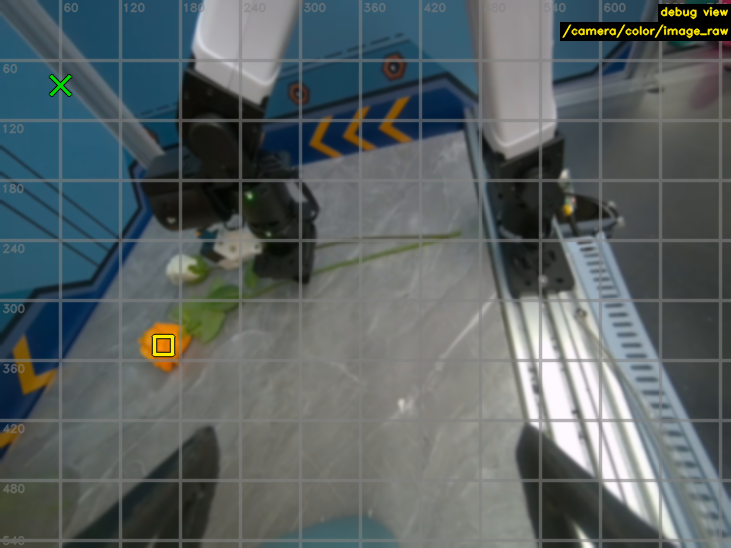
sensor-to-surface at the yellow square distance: 446 mm
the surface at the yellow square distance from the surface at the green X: 552 mm
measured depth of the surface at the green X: 594 mm
